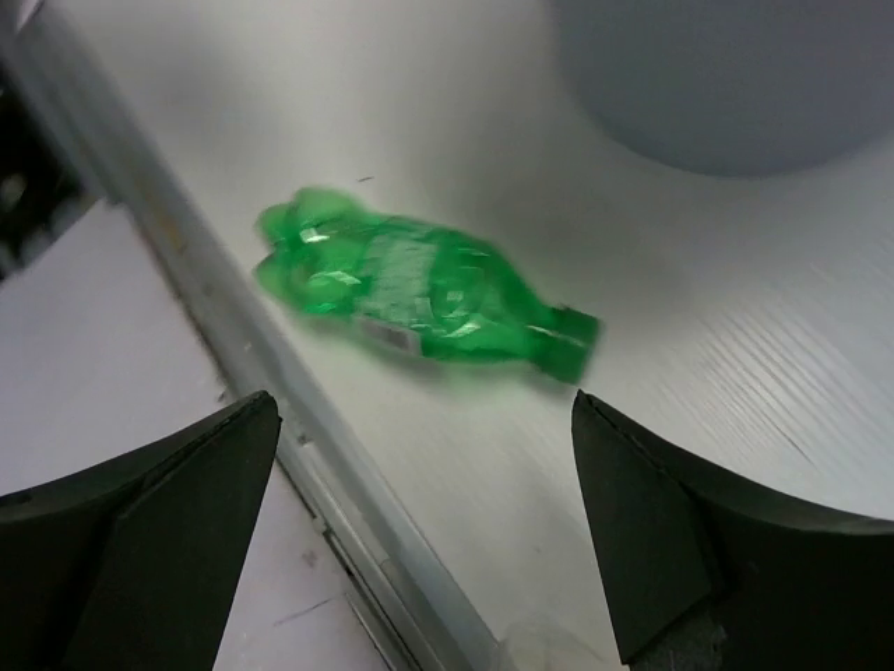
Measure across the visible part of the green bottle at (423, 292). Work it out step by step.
Actual span ~ 5.5 cm
Opposite edges: (405, 348), (445, 227)
Span in the image = sqrt((445 - 405)**2 + (348 - 227)**2) = 127 px
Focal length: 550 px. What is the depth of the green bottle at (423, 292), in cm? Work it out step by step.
Depth = focal length * actual span / span in the image = 550 * 5.5 / 127 = 23.8 cm
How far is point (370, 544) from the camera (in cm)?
26.8
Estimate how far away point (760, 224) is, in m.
0.241
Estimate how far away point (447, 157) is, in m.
0.289
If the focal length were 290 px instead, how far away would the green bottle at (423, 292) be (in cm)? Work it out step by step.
Depth = focal length * actual span / span in the image = 290 * 5.5 / 127 = 12.6 cm
